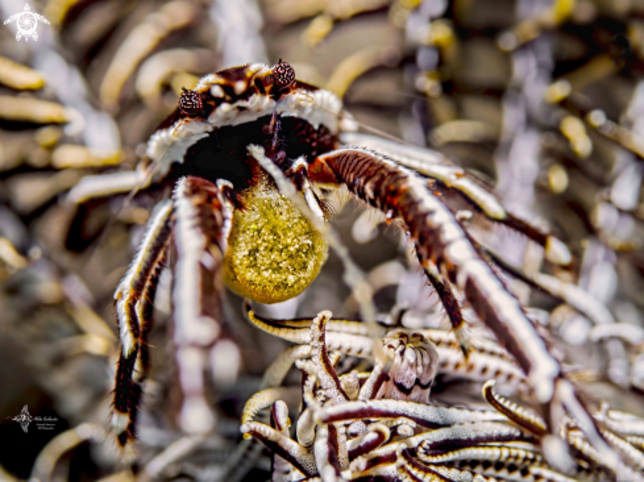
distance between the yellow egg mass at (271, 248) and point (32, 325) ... 0.8 inches.
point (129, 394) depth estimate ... 1.0 inches.
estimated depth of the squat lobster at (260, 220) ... 1.0 inches.
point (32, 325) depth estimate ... 1.5 inches.
